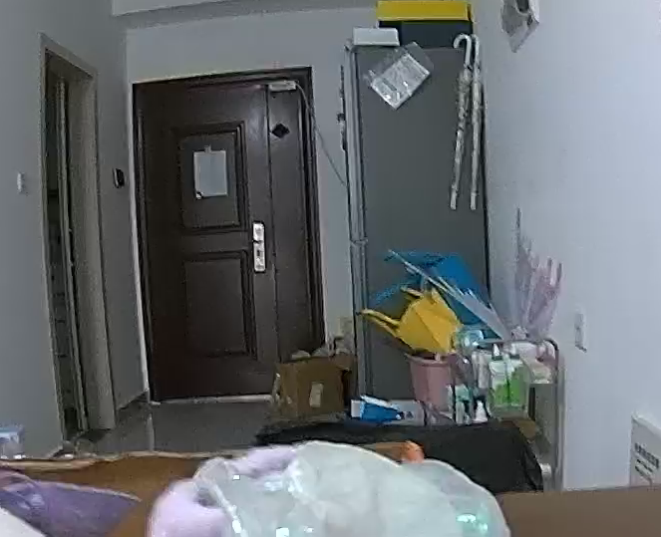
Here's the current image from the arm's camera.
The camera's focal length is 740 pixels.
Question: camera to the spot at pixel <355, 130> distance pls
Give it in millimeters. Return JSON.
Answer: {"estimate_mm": 2962}

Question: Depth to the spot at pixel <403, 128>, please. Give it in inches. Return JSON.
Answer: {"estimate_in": 116.3}

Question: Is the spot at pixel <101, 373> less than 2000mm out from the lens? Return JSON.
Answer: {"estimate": false}

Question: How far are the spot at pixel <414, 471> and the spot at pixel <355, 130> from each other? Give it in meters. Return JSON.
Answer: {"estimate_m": 2.899}

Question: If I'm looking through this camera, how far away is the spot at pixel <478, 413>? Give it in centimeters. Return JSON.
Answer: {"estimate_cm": 194.0}

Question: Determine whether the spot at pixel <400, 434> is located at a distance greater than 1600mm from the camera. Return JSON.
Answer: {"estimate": false}

